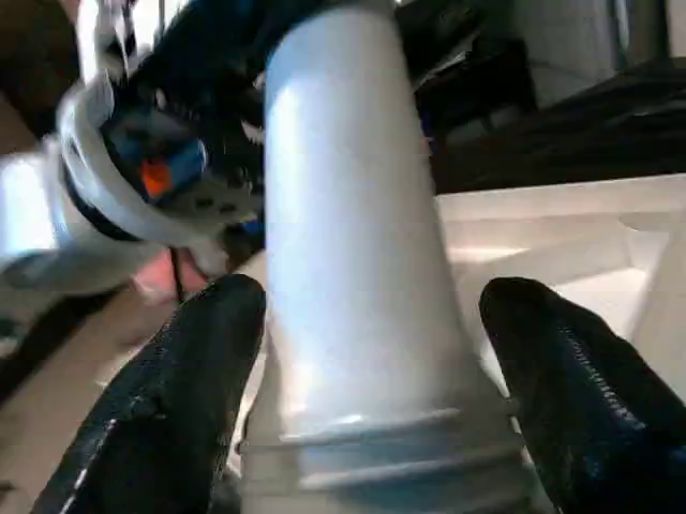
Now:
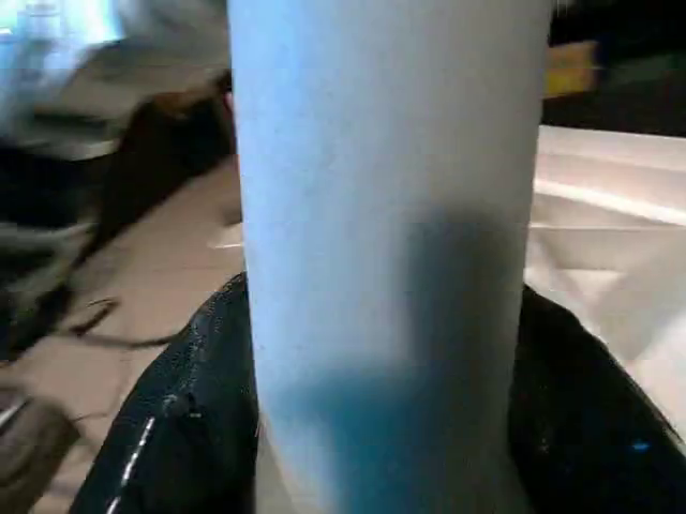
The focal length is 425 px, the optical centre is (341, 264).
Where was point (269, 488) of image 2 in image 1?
out of view
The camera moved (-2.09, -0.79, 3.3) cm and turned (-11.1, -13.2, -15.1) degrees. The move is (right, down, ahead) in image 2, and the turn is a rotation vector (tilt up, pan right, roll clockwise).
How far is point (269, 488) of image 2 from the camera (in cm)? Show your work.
Same point in image 1: out of view, so can't triangulate
Depth ≈ 6.8 cm
